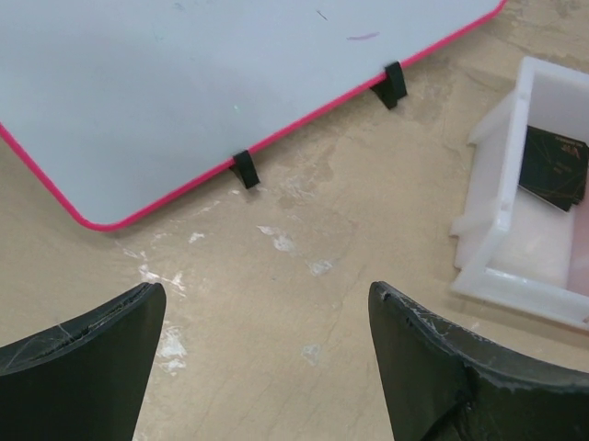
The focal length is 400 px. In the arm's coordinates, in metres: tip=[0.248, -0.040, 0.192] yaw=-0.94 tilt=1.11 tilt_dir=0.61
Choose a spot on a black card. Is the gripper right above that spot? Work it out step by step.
Black card: at (554, 165)
Going straight down, the gripper lands at: (265, 315)
Gap right in the picture ≈ 0.254 m
Gap up in the picture ≈ 0.129 m
Picture right, in the arm's axes = (cos(yaw), sin(yaw)) = (cos(-0.94), sin(-0.94)) = (0.590, -0.808)
Picture up, in the arm's axes = (-sin(yaw), cos(yaw)) = (0.808, 0.590)
Move = gap right * picture right + gap up * picture up = 0.254 * (0.590, -0.808) + 0.129 * (0.808, 0.590) = (0.254, -0.129) m
Target = tip + move = (0.248, -0.040) + (0.254, -0.129) = (0.502, -0.169) m
Distance to move = sqrt(0.254^2 + (-0.129)^2) = 0.285 m
Lined up (within 0.02 m)? 0.285 >= 0.02, so no
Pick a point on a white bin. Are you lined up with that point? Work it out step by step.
White bin: at (568, 266)
Going straight down, the gripper lands at: (265, 315)
Gap right in the picture ≈ 0.260 m
Gap up in the picture ≈ 0.041 m
Picture right, in the arm's axes = (cos(yaw), sin(yaw)) = (cos(-0.94), sin(-0.94)) = (0.590, -0.808)
Picture up, in the arm's axes = (-sin(yaw), cos(yaw)) = (0.808, 0.590)
Move = gap right * picture right + gap up * picture up = 0.260 * (0.590, -0.808) + 0.041 * (0.808, 0.590) = (0.187, -0.186) m
Target = tip + move = (0.248, -0.040) + (0.187, -0.186) = (0.435, -0.226) m
Distance to move = sqrt(0.187^2 + (-0.186)^2) = 0.264 m
Lined up (within 0.02 m)? 0.264 >= 0.02, so no
